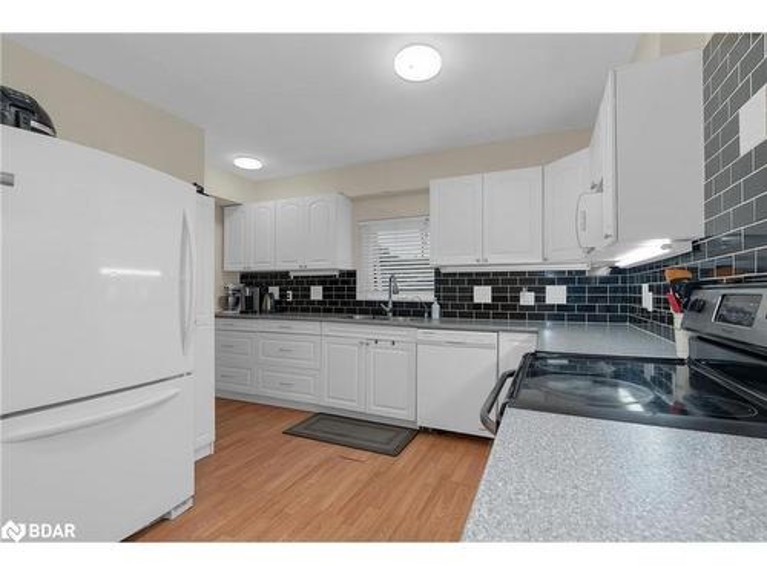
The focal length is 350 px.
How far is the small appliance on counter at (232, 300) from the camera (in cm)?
393.9
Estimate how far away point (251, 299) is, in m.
3.910
